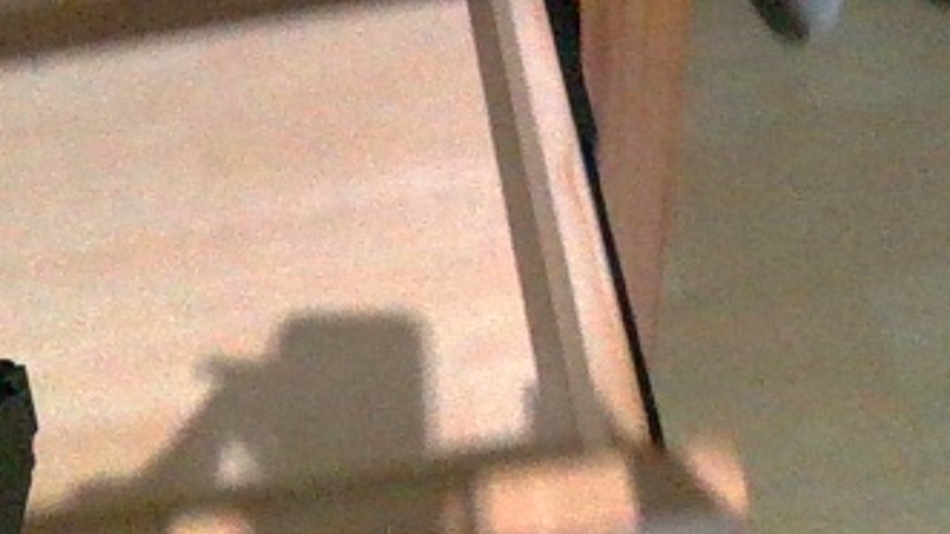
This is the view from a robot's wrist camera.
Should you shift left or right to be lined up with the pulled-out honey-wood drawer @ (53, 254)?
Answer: left
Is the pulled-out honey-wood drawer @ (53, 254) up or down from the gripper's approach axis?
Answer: down
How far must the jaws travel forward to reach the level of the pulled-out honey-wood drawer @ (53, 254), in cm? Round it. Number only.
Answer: 26
